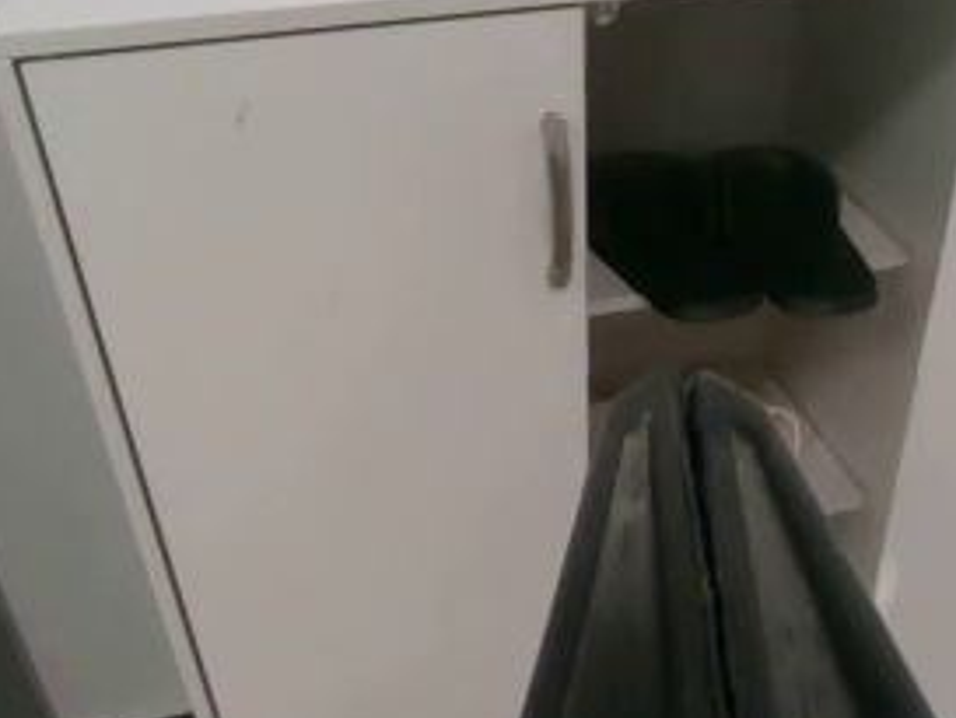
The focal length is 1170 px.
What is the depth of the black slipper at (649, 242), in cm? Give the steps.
True span ~ 7.3 cm
Endpoints: (608, 261), (713, 215)
Span in pixels = sqrt((713 - 608)**2 + (261 - 215)**2) = 115 px
Depth = focal length * true span / span in pixels = 1170 * 7.3 / 115 = 74.3 cm
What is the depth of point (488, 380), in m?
0.61
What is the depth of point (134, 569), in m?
0.94
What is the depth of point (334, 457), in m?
0.61
